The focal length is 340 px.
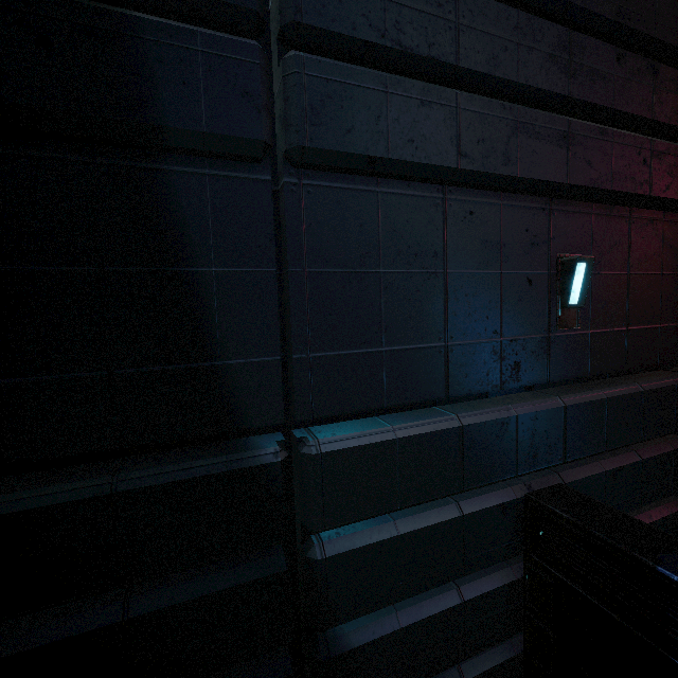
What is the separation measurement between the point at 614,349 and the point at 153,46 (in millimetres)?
5843

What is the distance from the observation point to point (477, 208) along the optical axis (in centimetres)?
359

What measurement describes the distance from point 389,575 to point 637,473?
3784 millimetres

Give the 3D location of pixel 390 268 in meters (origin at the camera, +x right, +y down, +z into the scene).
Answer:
(0.49, -0.68, 3.26)

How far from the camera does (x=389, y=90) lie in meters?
2.92

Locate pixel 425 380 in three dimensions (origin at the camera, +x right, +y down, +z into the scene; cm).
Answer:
(89, 43, 348)

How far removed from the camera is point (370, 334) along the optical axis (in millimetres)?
3227

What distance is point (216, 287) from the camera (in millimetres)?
2713

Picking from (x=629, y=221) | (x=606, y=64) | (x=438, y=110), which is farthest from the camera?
(x=629, y=221)

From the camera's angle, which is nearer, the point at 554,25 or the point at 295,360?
the point at 295,360

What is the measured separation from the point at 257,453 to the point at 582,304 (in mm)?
4133

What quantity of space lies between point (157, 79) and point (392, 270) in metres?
2.28

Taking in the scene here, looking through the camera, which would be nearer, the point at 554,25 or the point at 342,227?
the point at 342,227

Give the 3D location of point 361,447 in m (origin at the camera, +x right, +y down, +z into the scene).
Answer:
(0.20, 0.97, 3.03)

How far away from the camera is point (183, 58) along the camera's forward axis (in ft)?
7.71

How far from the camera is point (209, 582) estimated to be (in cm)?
267

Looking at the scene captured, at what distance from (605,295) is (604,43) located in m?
2.86

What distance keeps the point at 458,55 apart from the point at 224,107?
89.2 inches

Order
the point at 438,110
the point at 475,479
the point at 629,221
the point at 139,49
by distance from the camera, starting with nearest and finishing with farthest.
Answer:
the point at 139,49 < the point at 438,110 < the point at 475,479 < the point at 629,221

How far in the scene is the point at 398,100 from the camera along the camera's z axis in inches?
116

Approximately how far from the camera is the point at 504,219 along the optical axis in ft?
12.3

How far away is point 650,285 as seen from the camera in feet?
15.6
